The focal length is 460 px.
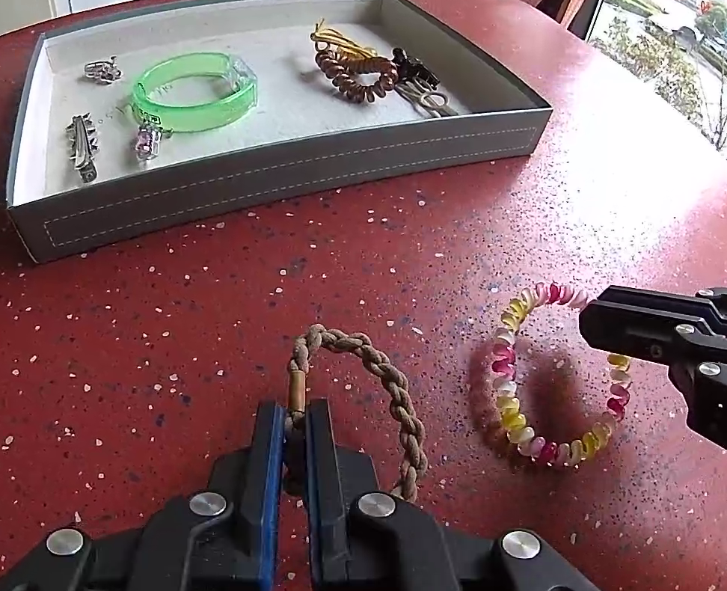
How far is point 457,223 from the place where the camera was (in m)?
0.223

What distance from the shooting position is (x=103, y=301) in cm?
16.3

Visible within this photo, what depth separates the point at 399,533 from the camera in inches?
2.74

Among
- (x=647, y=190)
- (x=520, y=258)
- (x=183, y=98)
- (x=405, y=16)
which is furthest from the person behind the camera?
(x=405, y=16)

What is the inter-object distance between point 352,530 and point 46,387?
0.429 feet

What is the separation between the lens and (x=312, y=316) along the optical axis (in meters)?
0.177

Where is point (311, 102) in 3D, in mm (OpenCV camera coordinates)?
(-29, -116, 259)

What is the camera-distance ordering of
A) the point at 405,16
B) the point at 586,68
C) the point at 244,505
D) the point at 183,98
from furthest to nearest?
the point at 586,68 > the point at 405,16 > the point at 183,98 > the point at 244,505

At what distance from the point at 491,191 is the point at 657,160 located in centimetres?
20.7

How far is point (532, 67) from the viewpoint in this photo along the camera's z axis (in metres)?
0.375

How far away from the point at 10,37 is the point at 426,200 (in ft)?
1.445

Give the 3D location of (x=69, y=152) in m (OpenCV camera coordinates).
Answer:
(-0.157, -0.079, 0.205)

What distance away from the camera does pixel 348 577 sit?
63 millimetres

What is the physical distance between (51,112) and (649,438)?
1.229 feet

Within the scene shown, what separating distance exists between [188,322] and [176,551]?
116 millimetres

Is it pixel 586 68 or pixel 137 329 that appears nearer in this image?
pixel 137 329

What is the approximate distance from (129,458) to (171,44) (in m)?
0.305

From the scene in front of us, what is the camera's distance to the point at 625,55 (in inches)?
150.69

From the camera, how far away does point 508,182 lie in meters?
0.253

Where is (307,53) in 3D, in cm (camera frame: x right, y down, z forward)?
(-3.6, -17.6, 30.2)

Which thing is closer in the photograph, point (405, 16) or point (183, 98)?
point (183, 98)

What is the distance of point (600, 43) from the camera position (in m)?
3.851

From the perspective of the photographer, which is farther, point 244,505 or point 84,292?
point 84,292
